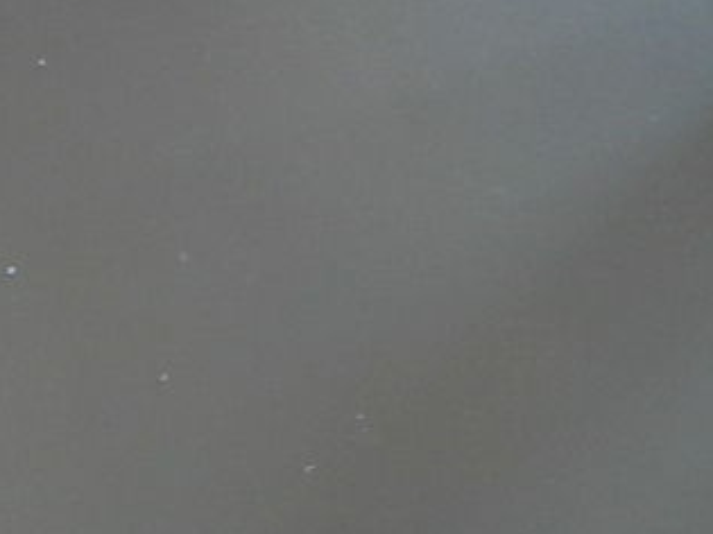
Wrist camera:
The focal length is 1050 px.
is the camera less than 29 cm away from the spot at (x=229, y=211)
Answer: no
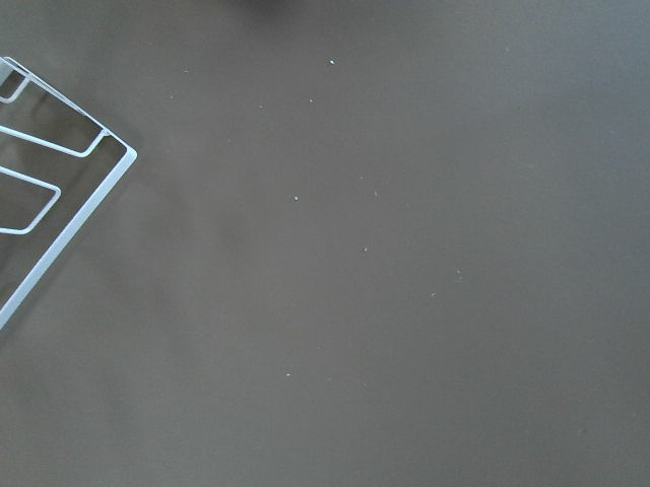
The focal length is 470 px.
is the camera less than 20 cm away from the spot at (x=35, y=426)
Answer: no
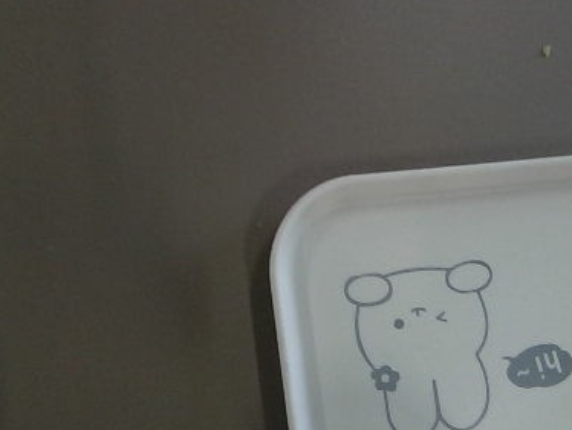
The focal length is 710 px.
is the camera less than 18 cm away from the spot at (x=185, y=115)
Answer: no
